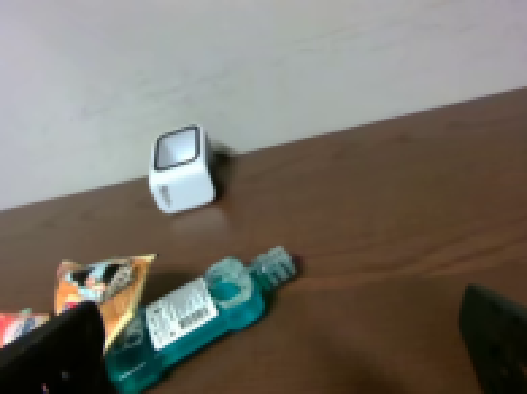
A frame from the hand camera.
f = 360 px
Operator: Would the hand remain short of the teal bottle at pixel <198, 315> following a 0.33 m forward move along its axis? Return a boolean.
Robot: false
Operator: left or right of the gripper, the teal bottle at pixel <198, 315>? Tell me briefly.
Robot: Confirmed: left.
